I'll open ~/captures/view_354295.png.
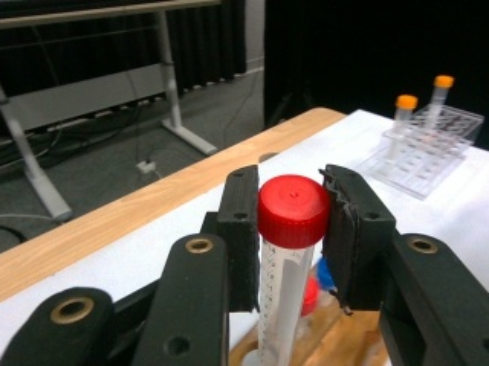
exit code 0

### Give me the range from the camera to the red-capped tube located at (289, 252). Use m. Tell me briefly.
Its depth is about 0.09 m.

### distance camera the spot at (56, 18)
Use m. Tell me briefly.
About 1.11 m from the camera.

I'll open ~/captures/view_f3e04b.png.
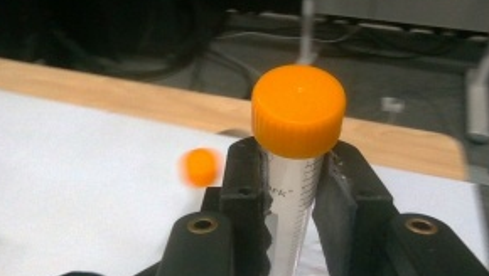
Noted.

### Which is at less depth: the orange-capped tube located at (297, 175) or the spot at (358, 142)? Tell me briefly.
The orange-capped tube located at (297, 175) is in front.

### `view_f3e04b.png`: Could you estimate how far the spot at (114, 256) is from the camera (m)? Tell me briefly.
About 0.29 m.

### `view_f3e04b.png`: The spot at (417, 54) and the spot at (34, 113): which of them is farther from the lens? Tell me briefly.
The spot at (417, 54), by depth.

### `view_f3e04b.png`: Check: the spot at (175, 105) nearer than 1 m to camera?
yes

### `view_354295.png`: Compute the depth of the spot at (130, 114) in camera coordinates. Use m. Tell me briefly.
It's 2.16 m away.

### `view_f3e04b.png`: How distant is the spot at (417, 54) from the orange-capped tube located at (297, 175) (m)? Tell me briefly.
About 1.95 m apart.

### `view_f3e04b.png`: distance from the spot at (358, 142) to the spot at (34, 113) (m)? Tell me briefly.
0.39 m

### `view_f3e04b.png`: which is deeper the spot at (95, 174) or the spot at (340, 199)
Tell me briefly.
My answer is the spot at (95, 174).

